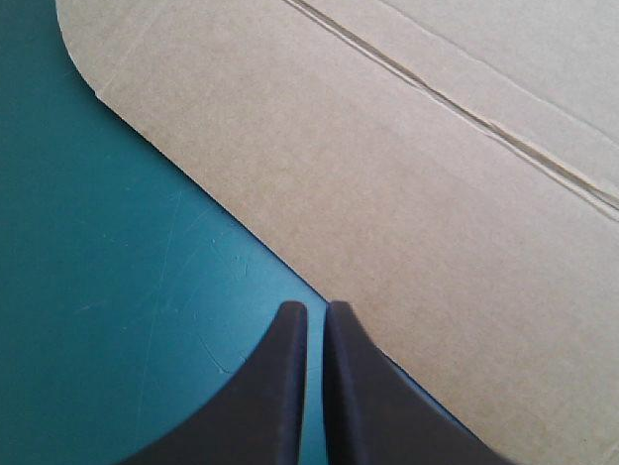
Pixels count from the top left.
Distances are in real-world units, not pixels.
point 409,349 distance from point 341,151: 10cm.
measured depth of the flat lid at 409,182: 23cm.
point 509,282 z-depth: 21cm.
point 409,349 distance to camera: 21cm.
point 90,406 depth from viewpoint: 21cm.
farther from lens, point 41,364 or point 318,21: Point 318,21.
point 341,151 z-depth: 24cm.
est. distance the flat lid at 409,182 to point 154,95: 14cm.
